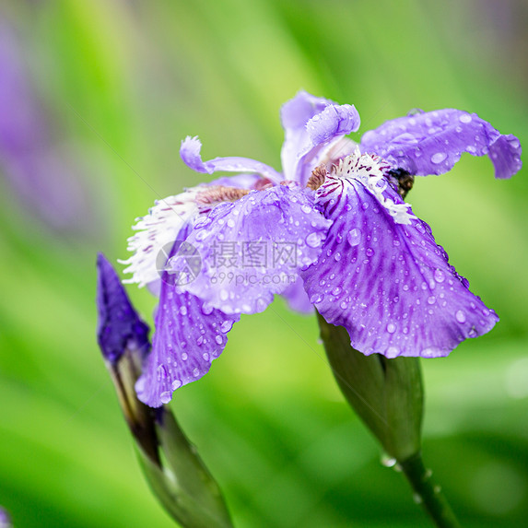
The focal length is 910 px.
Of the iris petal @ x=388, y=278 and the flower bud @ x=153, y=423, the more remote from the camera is the flower bud.
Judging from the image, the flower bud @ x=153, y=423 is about 7 centimetres long.
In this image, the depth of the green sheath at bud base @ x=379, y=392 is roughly 21 centimetres.
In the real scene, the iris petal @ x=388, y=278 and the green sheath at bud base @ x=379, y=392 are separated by 3 centimetres, point to point.
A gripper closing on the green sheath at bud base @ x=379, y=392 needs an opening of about 2 centimetres.
